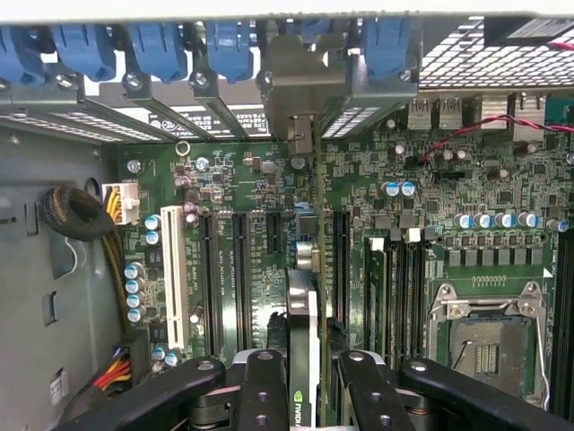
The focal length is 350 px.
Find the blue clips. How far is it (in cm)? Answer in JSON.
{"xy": [230, 40], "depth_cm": 9.0}
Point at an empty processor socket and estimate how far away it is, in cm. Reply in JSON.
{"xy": [489, 332], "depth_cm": 22.6}
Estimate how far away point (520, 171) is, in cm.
21.7
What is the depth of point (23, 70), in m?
0.09
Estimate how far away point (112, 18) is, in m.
0.07
